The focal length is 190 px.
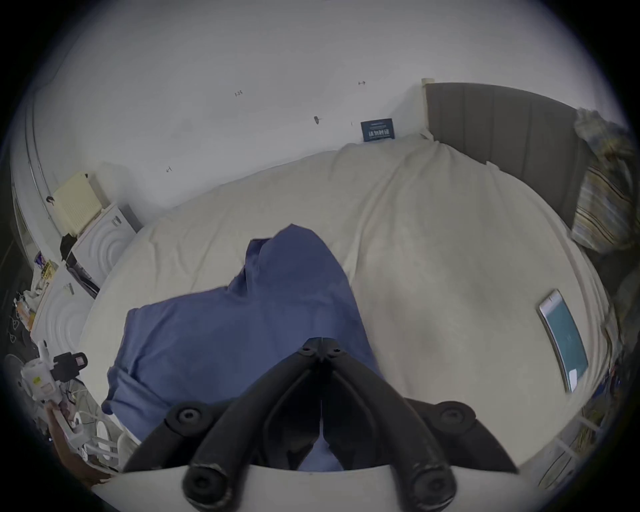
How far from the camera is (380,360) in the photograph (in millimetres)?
199

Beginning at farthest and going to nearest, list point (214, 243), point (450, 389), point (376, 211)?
point (214, 243) → point (376, 211) → point (450, 389)

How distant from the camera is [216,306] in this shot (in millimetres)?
308

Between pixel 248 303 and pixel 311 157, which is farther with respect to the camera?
pixel 311 157

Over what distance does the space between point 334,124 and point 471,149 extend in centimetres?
66.7

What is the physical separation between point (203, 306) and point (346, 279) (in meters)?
0.276

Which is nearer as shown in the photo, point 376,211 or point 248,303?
point 248,303

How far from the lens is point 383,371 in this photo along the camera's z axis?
0.617ft

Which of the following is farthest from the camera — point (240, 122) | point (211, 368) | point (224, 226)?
point (240, 122)

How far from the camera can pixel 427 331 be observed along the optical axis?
0.203 meters

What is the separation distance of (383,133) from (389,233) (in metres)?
0.838

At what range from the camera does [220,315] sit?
29.0cm

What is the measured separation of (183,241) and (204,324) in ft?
1.371

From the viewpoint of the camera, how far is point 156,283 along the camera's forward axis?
427 millimetres

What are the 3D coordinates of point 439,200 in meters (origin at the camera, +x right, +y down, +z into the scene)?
(0.264, -0.123, 0.354)

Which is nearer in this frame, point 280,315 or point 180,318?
point 280,315

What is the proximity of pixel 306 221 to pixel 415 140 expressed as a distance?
0.724 m

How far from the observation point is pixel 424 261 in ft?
0.894

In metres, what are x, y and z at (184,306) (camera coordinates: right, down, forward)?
(-0.288, 0.106, 0.326)

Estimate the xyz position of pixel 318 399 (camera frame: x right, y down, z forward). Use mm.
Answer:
(-1, 75, 81)

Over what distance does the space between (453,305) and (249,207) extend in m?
0.603

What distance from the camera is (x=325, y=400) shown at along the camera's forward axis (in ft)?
0.268

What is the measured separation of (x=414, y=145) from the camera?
646mm
